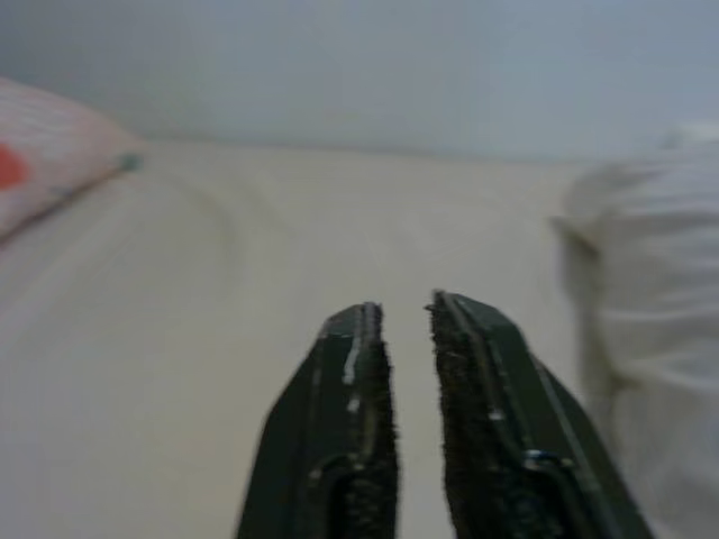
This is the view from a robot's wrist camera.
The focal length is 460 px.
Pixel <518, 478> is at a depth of 6.0cm.
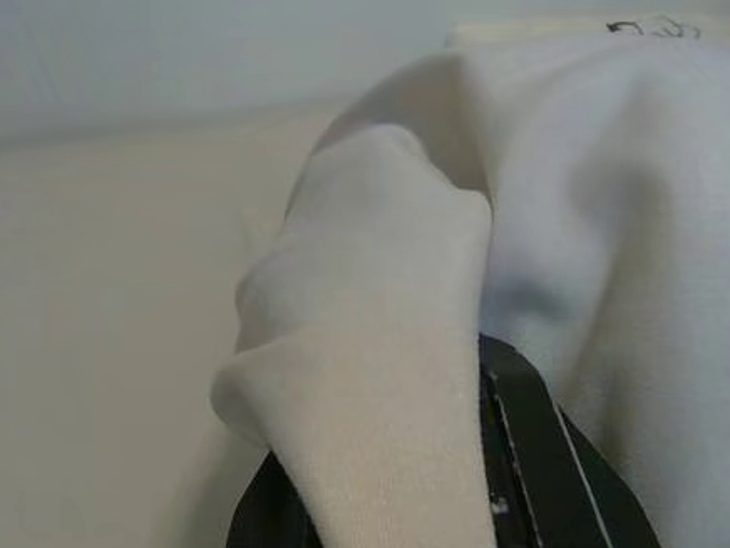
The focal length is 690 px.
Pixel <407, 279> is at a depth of 8.3cm.
